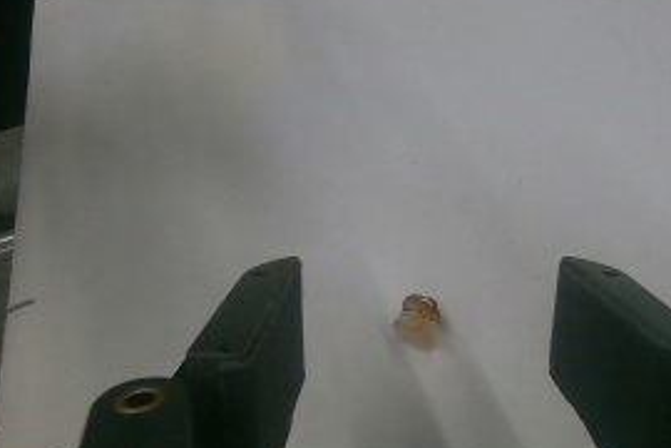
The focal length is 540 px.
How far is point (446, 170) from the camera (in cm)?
17.6
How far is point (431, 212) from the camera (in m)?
0.167
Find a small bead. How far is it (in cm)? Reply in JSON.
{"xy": [418, 322], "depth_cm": 13.7}
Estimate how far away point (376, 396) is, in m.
0.135
